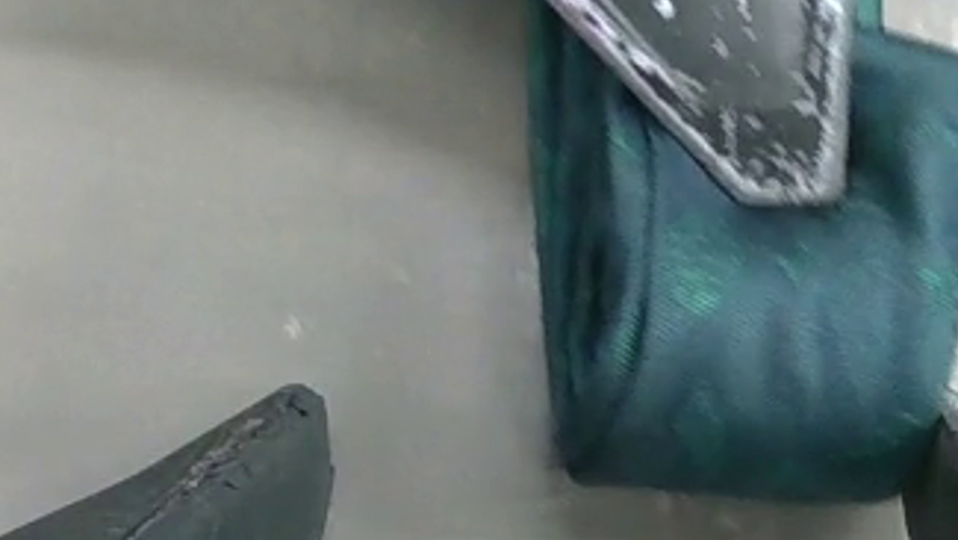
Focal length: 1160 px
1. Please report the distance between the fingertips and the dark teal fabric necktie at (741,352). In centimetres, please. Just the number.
3
